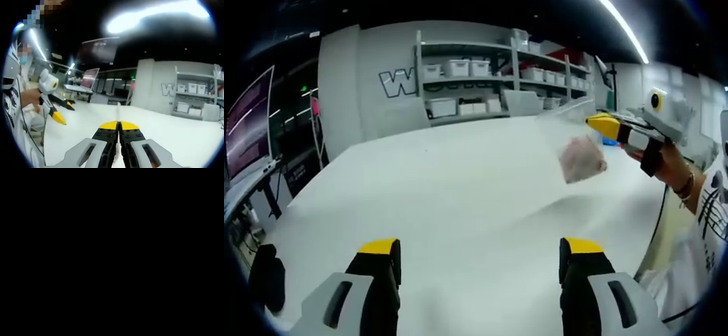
<question>How far back from the lens is the laptop-like display at (89, 77)? Don't use digits.</question>
<answer>Eighty-one centimetres</answer>
<question>So how far away from us is the point at (166, 92) in this picture? Don't use digits.</question>
<answer>Two hundred seventy centimetres</answer>
<question>From the camera, how far is the large dark screen at (98, 50)? Don't use digits.</question>
<answer>Seventy-six centimetres</answer>
<question>Tell me how far into the scene the point at (173, 91) sits, measured from the camera. Don't use digits.</question>
<answer>Two hundred fifty centimetres</answer>
<question>Checking: how far is the point at (126, 120) from my camera right now? Don't use digits.</question>
<answer>Forty-eight centimetres</answer>
